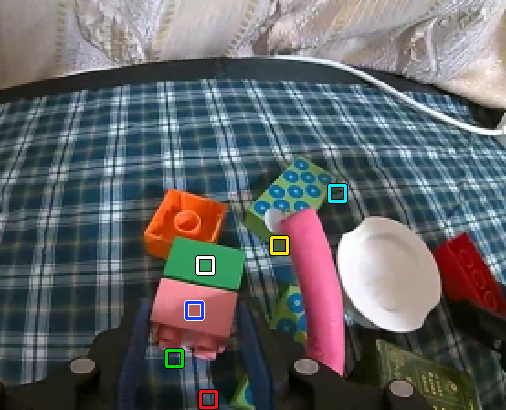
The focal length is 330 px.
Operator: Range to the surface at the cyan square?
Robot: 0.212 meters
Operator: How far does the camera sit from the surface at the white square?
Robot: 0.125 meters
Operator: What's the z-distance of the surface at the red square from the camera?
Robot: 0.122 meters
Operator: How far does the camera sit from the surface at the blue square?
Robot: 0.112 meters
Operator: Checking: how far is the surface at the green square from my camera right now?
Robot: 0.131 meters
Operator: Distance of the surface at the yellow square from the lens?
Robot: 0.174 meters
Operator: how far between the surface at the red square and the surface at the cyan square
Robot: 0.148 meters
